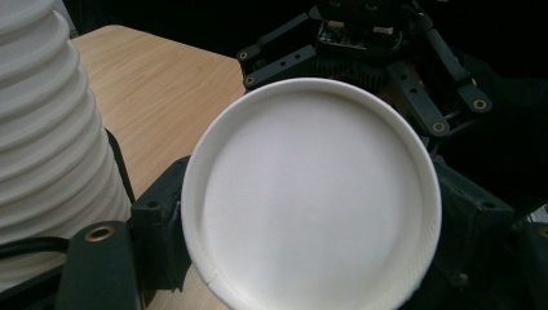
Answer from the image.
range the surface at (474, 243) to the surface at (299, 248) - 0.04 meters
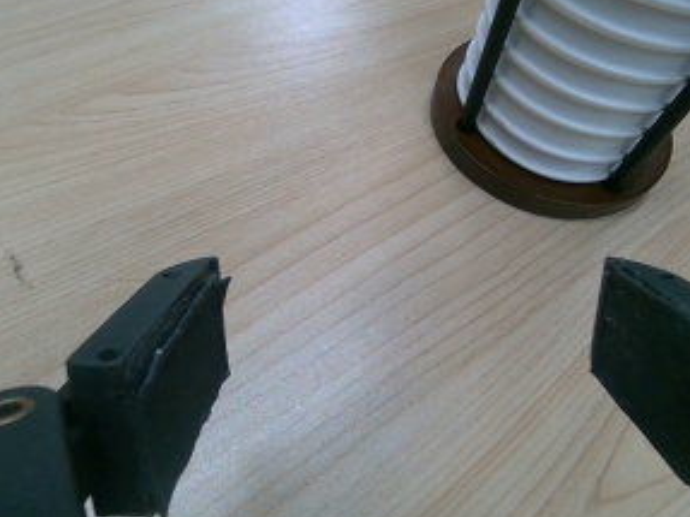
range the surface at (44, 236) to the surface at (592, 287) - 0.20 meters
